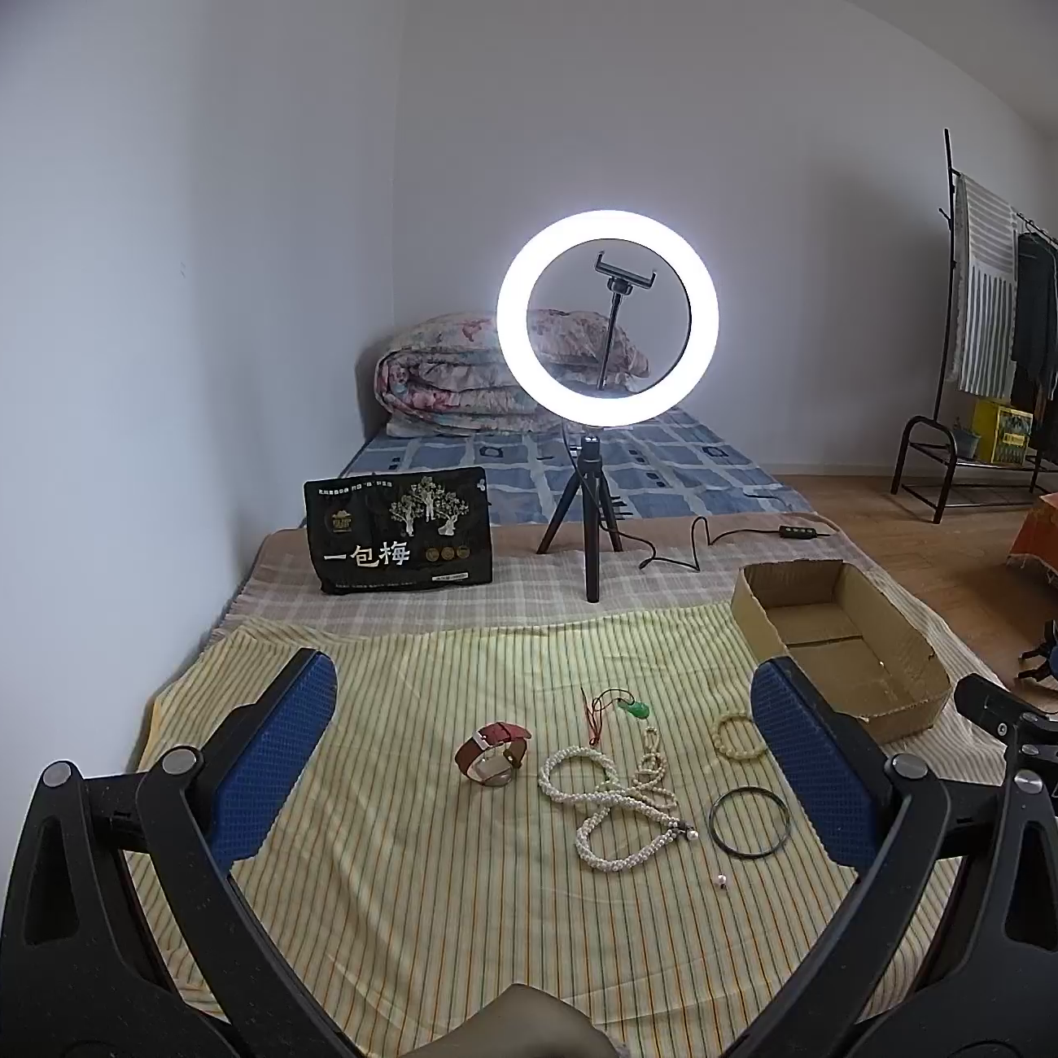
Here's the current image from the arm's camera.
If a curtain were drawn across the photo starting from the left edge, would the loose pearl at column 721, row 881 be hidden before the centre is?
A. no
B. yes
A
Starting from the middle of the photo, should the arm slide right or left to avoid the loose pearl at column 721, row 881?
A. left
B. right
A
